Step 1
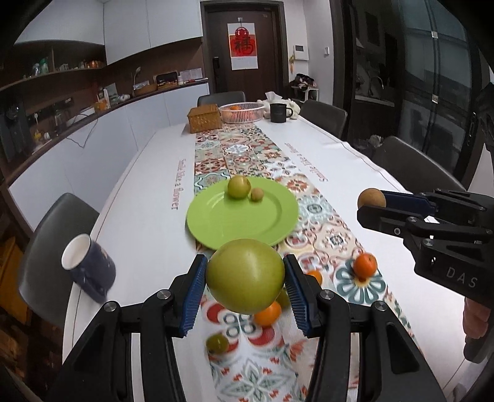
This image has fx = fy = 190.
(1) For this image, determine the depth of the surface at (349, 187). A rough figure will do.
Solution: 42cm
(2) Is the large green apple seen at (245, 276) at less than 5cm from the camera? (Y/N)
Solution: N
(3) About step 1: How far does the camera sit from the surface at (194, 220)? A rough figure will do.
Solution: 35cm
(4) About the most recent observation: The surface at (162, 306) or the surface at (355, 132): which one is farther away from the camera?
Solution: the surface at (355, 132)
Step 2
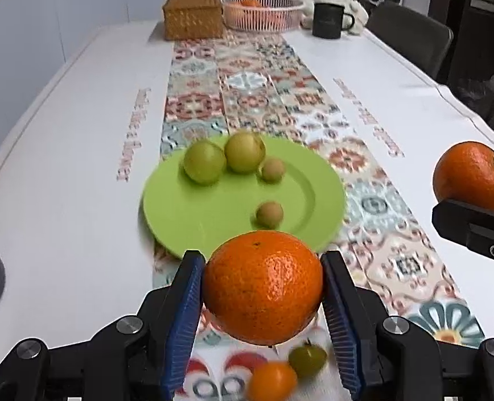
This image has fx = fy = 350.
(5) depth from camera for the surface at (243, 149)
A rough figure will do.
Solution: 39cm
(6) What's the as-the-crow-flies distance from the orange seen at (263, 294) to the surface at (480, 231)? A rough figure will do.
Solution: 9cm
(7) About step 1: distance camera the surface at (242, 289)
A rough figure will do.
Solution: 9cm
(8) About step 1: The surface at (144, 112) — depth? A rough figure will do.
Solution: 154cm
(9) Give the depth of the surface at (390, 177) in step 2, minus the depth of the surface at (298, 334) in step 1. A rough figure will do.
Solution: 22cm
